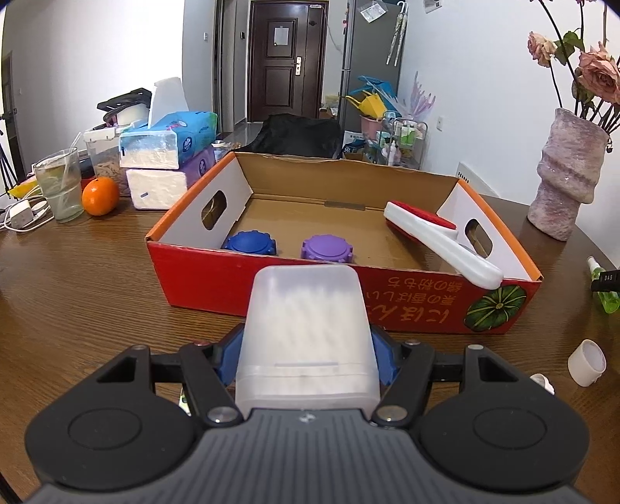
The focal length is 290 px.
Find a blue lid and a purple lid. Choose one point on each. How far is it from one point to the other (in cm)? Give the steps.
Blue lid: pixel (250, 242), depth: about 29.2 cm
Purple lid: pixel (326, 248), depth: about 29.1 cm
Difference across the image: about 7.7 cm
Depth difference = 29.2 - 29.1 = 0.1 cm
Distance = sqrt(difference across the image^2 + depth difference^2) = sqrt(7.7^2 + 0.1^2) = 7.7 cm
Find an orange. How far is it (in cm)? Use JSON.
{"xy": [100, 196], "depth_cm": 34.0}
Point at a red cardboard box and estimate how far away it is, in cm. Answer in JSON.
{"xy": [400, 304], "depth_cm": 20.9}
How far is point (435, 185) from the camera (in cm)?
37.6
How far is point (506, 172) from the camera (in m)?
0.916
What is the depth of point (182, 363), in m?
0.083
